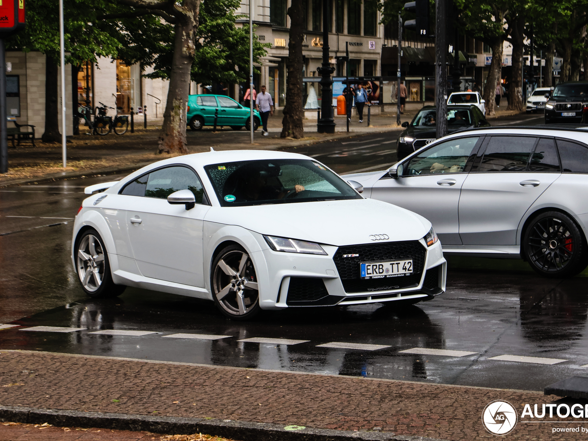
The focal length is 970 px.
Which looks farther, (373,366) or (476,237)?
(476,237)

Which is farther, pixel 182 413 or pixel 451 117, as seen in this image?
pixel 451 117

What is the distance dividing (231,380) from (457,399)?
1394 millimetres

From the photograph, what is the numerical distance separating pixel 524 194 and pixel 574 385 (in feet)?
16.1

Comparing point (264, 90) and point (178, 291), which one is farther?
point (264, 90)

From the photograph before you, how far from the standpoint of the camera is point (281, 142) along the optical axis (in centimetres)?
3308

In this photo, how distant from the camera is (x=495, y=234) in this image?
10.2 metres

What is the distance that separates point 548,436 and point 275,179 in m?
4.56

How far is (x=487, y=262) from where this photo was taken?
455 inches

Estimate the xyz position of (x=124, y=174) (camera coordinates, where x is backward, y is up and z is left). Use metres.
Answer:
(-23.51, 1.10, 4.10)

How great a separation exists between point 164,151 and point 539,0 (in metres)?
28.0

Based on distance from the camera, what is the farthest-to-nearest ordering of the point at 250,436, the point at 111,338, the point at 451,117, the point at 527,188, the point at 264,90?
the point at 264,90 → the point at 451,117 → the point at 527,188 → the point at 111,338 → the point at 250,436

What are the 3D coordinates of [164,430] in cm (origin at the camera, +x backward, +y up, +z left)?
(-506, -109, 67)

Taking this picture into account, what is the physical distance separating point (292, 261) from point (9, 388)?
8.49ft

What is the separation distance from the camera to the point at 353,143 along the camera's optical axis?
1334 inches

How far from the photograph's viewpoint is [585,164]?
31.9 ft

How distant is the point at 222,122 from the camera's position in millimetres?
42411

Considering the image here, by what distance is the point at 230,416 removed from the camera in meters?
5.09

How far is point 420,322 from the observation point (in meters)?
8.11

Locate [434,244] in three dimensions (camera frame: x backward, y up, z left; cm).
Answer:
(-830, -20, -120)

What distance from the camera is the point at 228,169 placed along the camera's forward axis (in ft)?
28.8

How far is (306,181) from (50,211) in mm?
8693

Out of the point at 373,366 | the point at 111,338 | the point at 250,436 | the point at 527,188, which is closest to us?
the point at 250,436
